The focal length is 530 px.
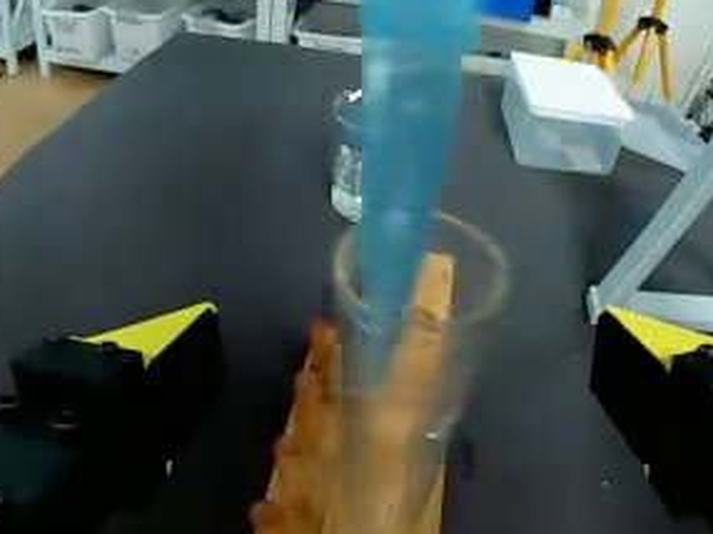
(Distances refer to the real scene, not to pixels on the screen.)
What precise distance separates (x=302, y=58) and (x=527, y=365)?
465 millimetres

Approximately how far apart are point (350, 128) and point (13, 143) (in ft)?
6.265

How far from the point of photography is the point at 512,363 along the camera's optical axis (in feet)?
1.002

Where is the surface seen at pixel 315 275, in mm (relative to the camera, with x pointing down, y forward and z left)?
(6, 349, 27)

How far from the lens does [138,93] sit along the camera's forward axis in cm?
50.4

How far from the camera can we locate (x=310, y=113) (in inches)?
19.92

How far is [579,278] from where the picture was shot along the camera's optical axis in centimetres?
36.0

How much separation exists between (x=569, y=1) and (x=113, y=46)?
78.70 inches

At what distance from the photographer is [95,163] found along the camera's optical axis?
411 millimetres

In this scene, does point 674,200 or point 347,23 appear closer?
point 674,200

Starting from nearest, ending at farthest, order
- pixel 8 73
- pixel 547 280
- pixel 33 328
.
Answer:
1. pixel 33 328
2. pixel 547 280
3. pixel 8 73

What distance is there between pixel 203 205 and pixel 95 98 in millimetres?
224

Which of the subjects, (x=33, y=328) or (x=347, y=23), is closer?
(x=33, y=328)

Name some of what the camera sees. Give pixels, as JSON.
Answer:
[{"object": "test tube", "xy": [415, 383]}]

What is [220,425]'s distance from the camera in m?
0.263

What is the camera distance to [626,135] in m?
0.430

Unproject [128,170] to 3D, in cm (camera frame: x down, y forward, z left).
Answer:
(-7.1, 40.9, 19.3)

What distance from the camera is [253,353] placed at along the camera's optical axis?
300mm
